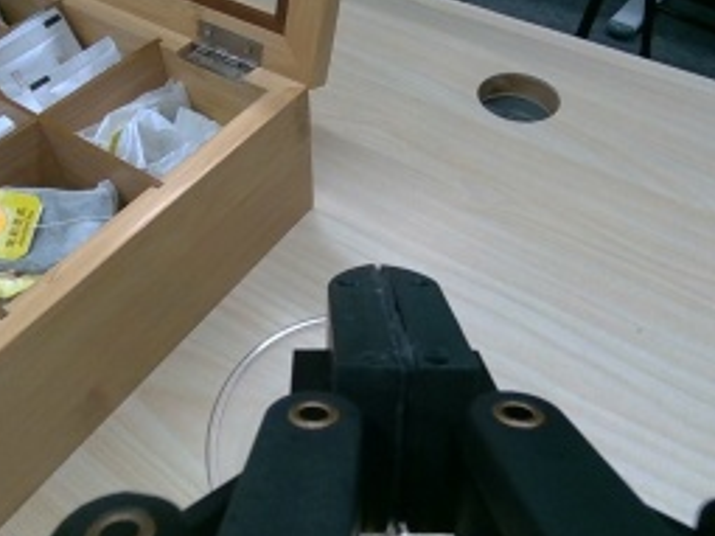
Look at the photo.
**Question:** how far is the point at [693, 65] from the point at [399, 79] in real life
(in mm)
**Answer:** Roughly 1378 millimetres.

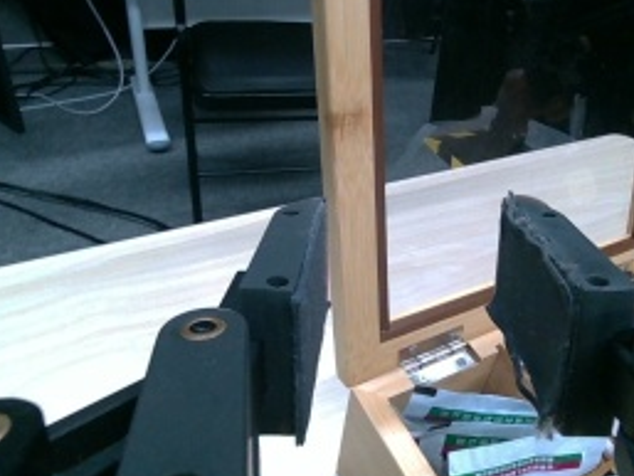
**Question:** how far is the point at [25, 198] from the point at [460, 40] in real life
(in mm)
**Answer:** Roughly 1467 millimetres.

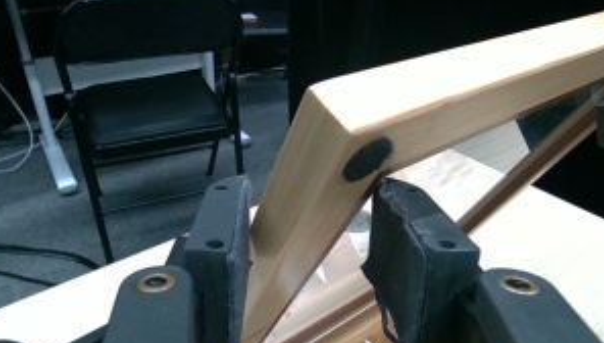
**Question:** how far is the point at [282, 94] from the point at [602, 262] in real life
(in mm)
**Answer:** Roughly 2055 millimetres.

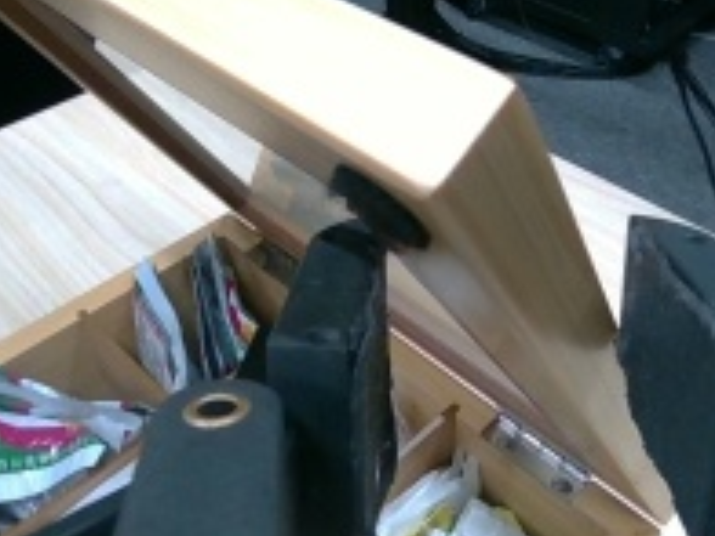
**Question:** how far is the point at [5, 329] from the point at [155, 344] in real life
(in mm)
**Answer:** Roughly 151 millimetres.

